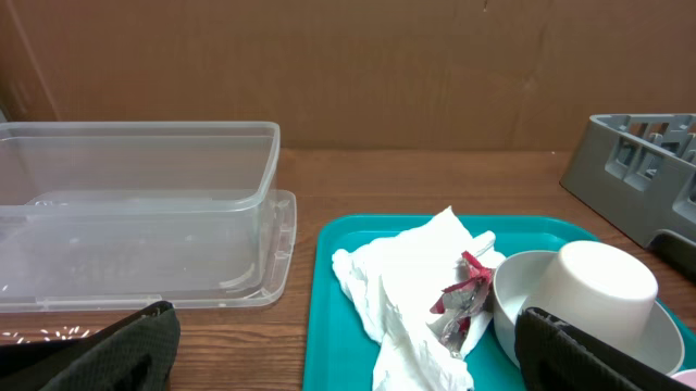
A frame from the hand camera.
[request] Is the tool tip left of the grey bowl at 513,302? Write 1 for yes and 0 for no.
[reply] 1
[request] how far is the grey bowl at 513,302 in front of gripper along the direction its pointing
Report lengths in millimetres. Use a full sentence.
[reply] Looking down the gripper's axis, the fingertips are behind the grey bowl at 513,302 by 159 millimeters.
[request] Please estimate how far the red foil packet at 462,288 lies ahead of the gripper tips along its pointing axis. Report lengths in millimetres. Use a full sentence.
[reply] The remaining forward travel before the fingers are even with the red foil packet at 462,288 is 167 millimeters.
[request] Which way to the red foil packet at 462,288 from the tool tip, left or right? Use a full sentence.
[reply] The red foil packet at 462,288 is positioned to the gripper's right.
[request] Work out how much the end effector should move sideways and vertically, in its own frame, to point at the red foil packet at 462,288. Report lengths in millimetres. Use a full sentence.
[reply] In the end effector's frame, pointing the fingers straight at the red foil packet at 462,288 calls for a shift of 97 millimeters to the right and 132 millimeters down.
